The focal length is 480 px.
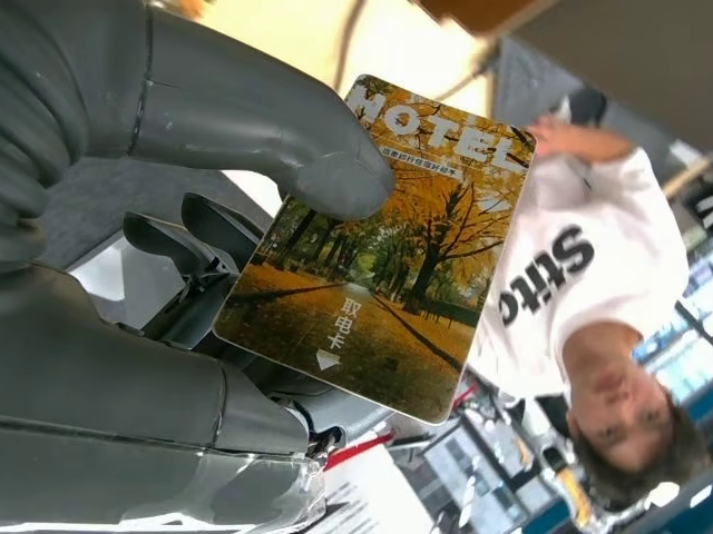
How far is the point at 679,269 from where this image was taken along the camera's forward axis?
83.0cm

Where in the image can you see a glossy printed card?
(378,250)

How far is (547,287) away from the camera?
2.988 feet

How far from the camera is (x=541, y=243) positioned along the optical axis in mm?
908

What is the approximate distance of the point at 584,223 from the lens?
879mm
